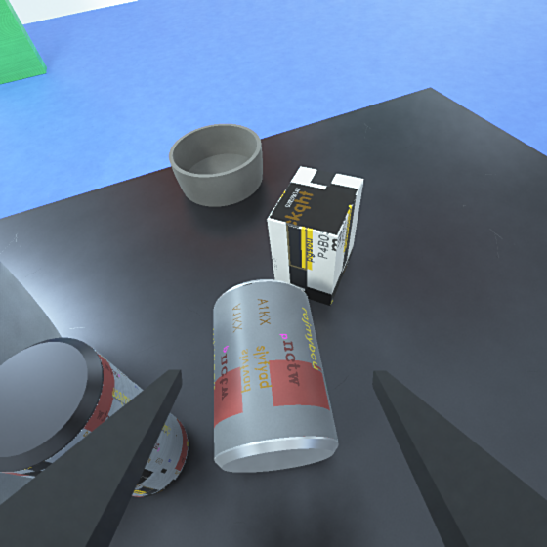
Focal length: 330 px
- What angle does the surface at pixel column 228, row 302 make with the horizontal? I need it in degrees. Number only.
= 35
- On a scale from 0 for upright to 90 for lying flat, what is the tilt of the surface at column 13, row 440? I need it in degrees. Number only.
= 90
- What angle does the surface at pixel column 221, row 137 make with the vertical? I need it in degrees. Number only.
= 2
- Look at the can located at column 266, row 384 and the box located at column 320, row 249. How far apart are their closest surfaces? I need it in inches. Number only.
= 0.9
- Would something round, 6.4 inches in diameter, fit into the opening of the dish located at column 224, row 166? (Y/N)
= N.
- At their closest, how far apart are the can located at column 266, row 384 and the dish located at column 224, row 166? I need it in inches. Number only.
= 6.4
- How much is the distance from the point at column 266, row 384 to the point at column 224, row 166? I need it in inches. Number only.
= 12.7
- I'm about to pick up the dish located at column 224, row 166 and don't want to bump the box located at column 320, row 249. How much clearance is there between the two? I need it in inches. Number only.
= 3.6
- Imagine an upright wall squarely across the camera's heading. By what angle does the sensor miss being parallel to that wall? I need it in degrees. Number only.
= 53
